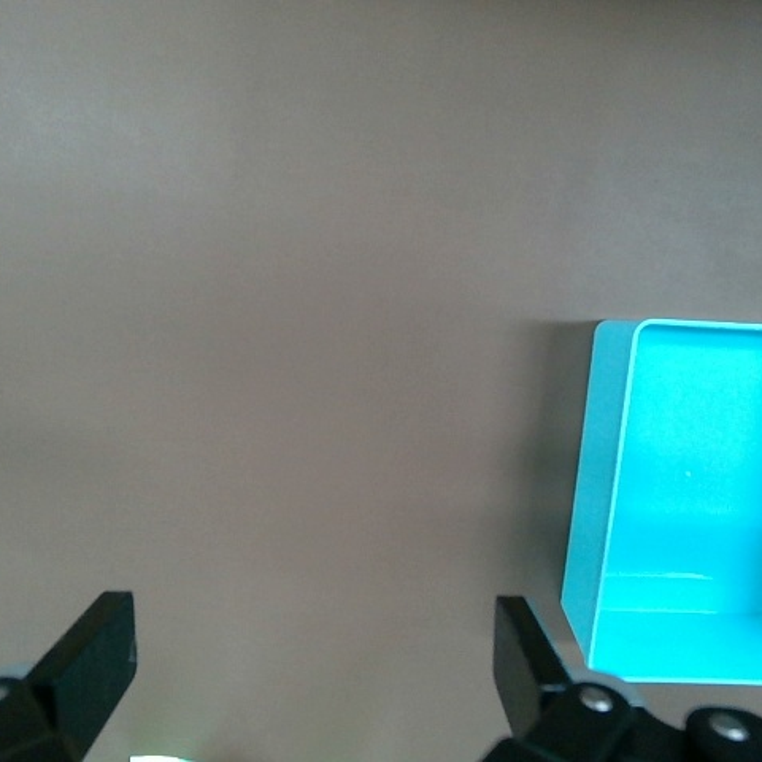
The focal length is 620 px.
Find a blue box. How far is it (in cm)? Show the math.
Position in the image: (718, 532)
Edges: (711, 682), (722, 323)
Apparent size = sqrt((722 - 711)^2 + (682 - 323)^2) = 359 px
Real size: about 32.6 cm
Depth = focal length * real size / apparent size = 620 * 32.6 / 359 = 56.3 cm
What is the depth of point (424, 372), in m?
0.580
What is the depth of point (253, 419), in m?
0.585
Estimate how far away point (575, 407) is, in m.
0.591
